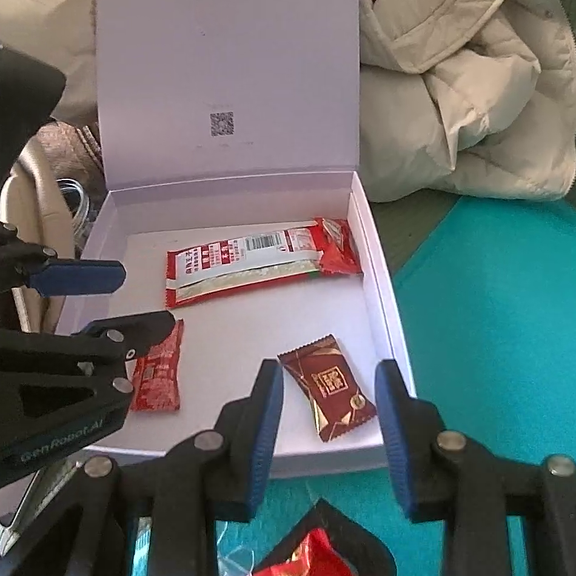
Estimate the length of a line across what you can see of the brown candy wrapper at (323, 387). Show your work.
Real size ≈ 3.3 cm
Opposite edges: (307, 396), (352, 373)
Apparent size = √((352 − 307)² + (396 − 373)²) = 51 px
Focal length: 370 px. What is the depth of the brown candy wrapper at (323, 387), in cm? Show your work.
Depth = focal length × real size ÷ apparent size = 370 × 3.3 ÷ 51 = 23.9 cm
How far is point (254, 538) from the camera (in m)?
0.174
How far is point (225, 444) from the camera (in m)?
0.072
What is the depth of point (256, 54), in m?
0.253
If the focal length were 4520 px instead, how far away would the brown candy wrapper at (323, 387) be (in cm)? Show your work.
Depth = focal length × real size ÷ apparent size = 4520 × 3.3 ÷ 51 = 292.5 cm
